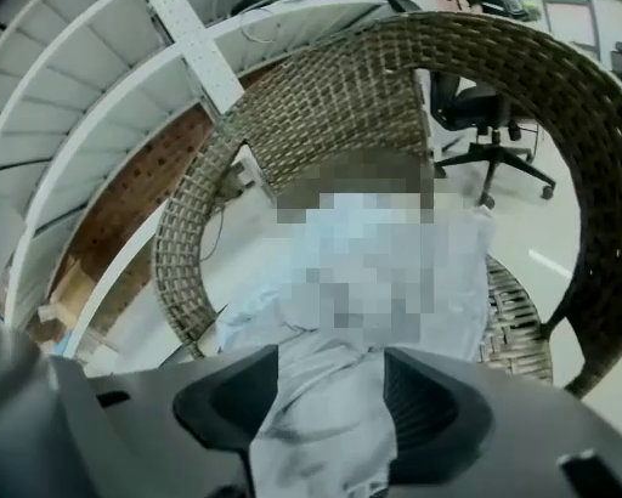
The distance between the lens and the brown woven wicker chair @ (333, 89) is 8.5 inches.
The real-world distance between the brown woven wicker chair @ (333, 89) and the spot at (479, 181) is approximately 40.4 inches.
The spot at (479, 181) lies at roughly 29.0 inches from the camera.
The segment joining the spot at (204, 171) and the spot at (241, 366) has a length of 13.1 inches.
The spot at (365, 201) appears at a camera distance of 9.9 inches.
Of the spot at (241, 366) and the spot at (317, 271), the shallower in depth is the spot at (241, 366).
